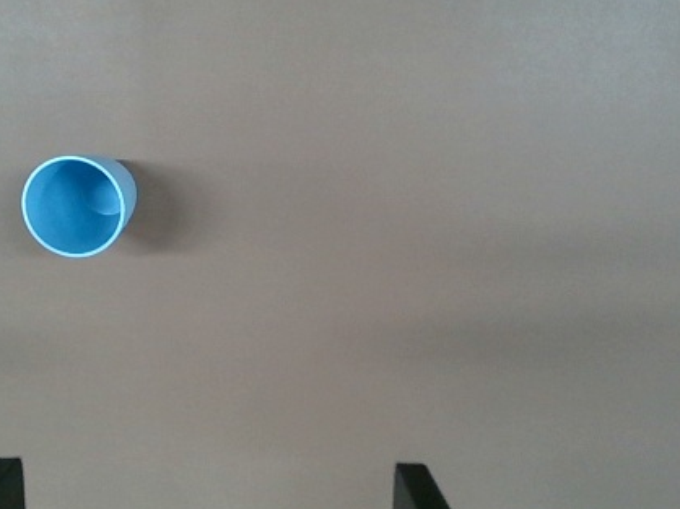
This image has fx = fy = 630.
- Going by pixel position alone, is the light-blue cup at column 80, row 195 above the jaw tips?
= yes
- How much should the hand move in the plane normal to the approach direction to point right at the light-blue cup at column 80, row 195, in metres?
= left by 0.145, up by 0.058
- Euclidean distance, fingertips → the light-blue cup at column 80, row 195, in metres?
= 0.448
